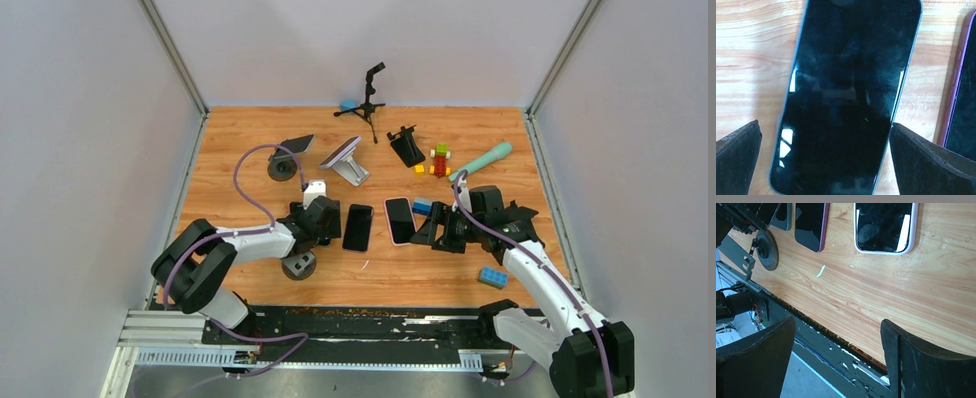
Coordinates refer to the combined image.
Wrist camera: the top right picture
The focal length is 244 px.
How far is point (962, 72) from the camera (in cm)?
15.5
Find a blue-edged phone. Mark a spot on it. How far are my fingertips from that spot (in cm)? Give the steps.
Where the fingertips would meet: at (824, 128), depth ~ 14.9 cm
Blue-edged phone: at (846, 86), depth ~ 15.5 cm
Ahead = object depth - fingertip depth = 15.5 - 14.9 = 0.6 cm
Right of the fingertips ~ 1.3 cm
Down from the fingertips ~ -2.6 cm
Distance = sqrt(ahead**2 + right**2 + down**2) = sqrt(0.6**2 + 1.3**2 + (-2.6)**2) = 3.0 cm
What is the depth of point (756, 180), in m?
0.166
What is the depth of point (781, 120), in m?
0.157
